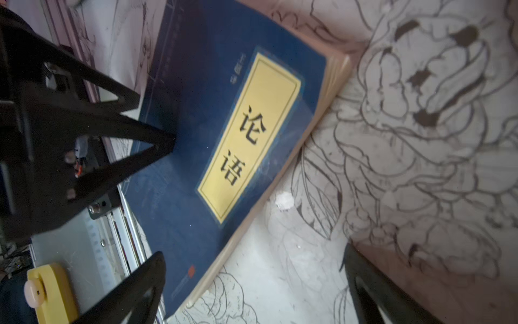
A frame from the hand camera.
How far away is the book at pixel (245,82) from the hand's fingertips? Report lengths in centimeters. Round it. 9
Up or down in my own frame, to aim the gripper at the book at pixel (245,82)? up
